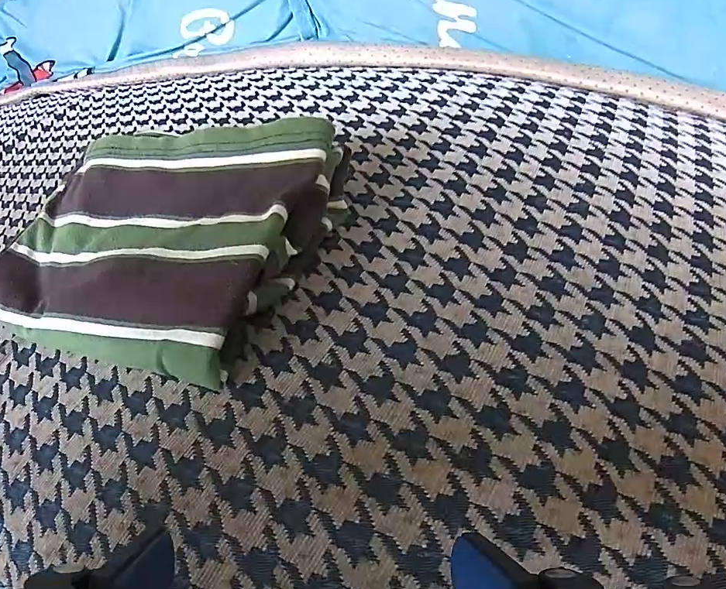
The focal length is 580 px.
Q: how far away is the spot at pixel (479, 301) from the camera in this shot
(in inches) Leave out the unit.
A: 10.8
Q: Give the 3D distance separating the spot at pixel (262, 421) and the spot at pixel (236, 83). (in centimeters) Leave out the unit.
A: 42.5
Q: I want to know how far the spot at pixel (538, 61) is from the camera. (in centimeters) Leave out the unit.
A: 46.9
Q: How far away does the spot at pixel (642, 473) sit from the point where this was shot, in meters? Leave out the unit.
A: 0.190
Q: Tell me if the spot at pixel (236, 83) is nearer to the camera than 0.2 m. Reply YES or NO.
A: NO
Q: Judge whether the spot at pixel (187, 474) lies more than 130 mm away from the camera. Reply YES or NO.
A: YES
